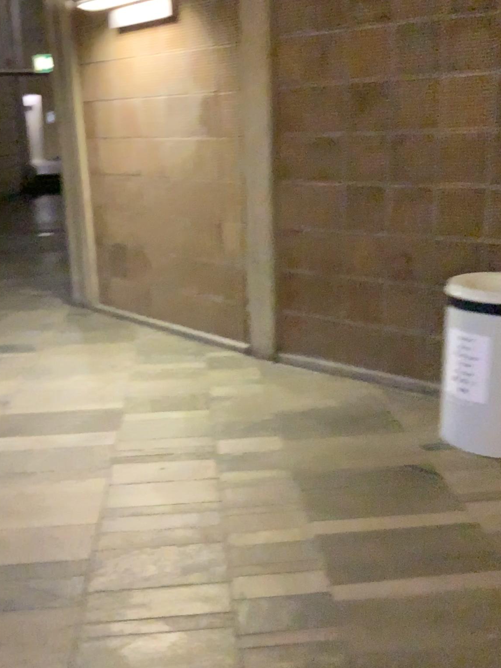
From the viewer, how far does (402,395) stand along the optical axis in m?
3.72

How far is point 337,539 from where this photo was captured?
8.07ft

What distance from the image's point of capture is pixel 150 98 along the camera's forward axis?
14.5ft

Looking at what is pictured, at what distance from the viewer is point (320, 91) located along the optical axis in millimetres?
3616

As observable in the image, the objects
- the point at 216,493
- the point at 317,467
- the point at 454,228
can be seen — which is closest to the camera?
the point at 216,493

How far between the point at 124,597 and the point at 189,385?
1.87 meters

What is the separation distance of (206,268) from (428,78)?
5.83 ft

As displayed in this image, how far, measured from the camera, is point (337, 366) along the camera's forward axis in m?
3.97

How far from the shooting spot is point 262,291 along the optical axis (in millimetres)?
4116

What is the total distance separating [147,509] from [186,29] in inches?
112

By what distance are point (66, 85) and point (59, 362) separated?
204cm

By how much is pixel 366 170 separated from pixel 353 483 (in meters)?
1.63

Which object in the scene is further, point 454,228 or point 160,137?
point 160,137

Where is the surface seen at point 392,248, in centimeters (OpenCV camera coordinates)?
(73, -44, 358)

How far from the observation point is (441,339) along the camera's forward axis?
341 cm

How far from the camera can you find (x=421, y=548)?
239cm

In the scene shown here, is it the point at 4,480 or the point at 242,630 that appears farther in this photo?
the point at 4,480

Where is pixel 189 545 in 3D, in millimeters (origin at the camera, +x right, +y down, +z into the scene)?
(-210, 735, 2440)

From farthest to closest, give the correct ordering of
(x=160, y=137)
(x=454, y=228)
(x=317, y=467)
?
(x=160, y=137) → (x=454, y=228) → (x=317, y=467)

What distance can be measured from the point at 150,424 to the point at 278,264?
3.97 feet

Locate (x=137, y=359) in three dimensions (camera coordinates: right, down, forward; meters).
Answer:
(-0.71, 0.16, 4.41)

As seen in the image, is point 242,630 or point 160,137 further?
point 160,137

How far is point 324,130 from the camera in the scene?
12.0ft
